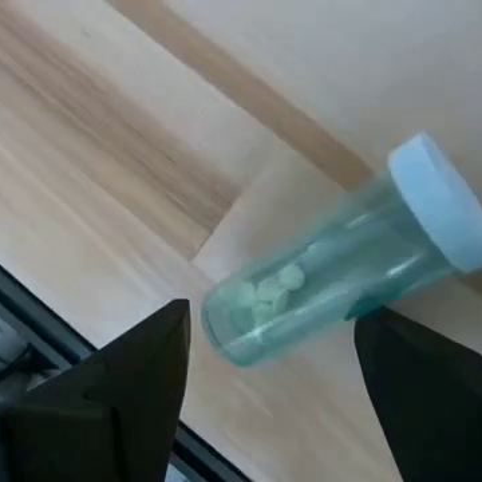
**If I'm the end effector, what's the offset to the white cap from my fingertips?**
Right by 29 mm; up by 32 mm; back by 28 mm.

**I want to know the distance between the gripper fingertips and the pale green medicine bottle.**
15 mm.

